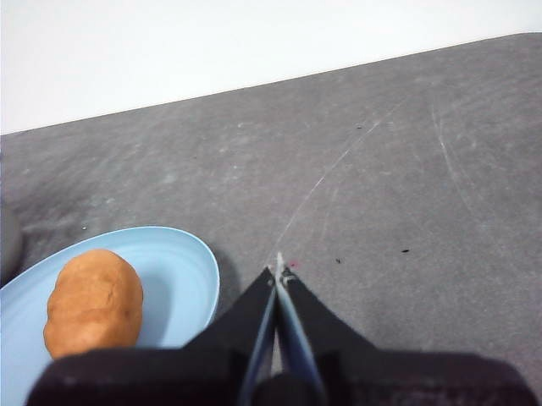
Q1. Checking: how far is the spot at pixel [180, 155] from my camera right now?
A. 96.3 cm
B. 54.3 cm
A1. B

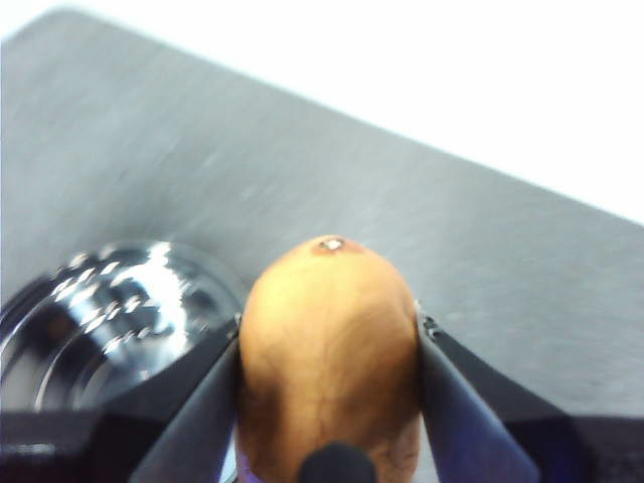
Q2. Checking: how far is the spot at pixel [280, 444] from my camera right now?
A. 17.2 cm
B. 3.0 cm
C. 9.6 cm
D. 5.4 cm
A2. C

